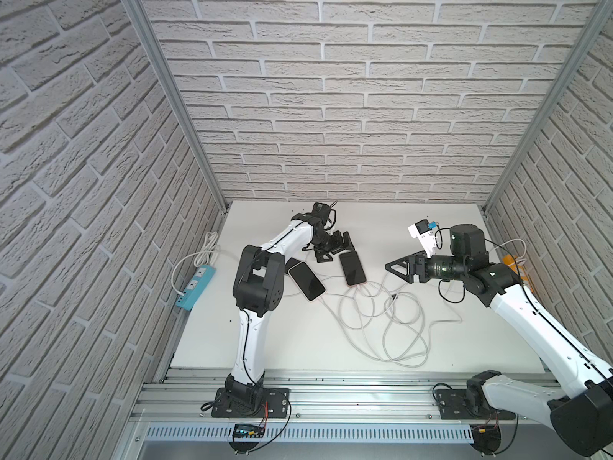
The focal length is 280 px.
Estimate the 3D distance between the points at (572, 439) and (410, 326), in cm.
48.6
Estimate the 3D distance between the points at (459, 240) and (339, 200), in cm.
73.7
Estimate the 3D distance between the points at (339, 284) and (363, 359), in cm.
26.0
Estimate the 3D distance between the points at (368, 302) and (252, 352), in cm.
44.0
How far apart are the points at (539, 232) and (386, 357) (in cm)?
67.0
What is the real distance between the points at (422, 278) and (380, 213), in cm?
61.0
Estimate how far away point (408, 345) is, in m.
0.852
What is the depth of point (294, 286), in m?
0.965
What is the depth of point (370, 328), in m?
0.887
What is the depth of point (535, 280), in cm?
96.5
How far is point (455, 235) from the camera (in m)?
0.596
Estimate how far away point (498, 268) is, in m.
0.553
